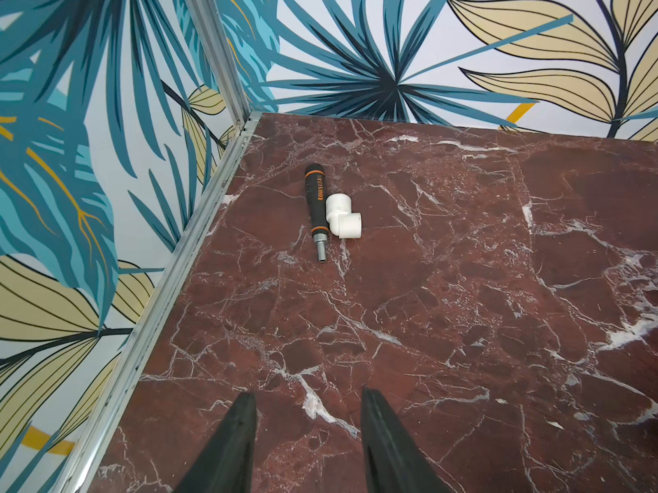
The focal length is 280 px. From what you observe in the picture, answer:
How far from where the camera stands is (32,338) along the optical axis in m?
0.277

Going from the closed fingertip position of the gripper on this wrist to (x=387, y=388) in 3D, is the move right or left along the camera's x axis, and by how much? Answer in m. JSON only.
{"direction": "right", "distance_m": 0.072}

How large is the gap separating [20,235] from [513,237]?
57.9 cm

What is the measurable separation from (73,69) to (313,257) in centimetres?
34.3

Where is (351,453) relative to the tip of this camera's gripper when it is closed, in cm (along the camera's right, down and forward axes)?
(3.0, 15.4, 20.0)

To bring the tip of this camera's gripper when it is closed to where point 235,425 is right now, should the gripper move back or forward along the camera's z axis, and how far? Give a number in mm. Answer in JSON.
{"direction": "back", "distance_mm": 21}

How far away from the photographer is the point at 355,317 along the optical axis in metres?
0.360

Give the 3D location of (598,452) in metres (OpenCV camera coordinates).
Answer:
(0.260, 0.187, 0.290)

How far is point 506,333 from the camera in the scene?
0.344 metres

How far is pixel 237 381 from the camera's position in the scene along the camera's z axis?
0.331 metres

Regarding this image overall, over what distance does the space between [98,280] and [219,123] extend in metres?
0.357

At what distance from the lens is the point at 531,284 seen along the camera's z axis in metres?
0.369

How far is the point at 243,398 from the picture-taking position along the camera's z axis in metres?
0.086

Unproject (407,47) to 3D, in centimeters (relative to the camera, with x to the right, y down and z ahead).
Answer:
(11.9, -28.9, 43.7)

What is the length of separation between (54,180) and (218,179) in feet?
0.823

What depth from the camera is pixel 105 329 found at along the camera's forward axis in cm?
36.4

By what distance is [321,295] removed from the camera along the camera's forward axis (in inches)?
14.75

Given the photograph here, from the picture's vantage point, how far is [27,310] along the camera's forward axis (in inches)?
10.53

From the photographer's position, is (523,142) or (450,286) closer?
(450,286)

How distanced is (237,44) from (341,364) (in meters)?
0.528

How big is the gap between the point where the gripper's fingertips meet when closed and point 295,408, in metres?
0.255

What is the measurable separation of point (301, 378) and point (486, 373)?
209 mm

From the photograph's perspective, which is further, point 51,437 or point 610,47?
point 610,47

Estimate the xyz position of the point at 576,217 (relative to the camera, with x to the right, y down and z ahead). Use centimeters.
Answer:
(33.9, -3.8, 40.9)

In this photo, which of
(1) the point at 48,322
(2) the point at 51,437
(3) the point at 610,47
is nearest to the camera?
(1) the point at 48,322

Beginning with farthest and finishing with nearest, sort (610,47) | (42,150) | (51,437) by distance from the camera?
(610,47), (51,437), (42,150)

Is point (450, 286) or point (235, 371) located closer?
point (235, 371)
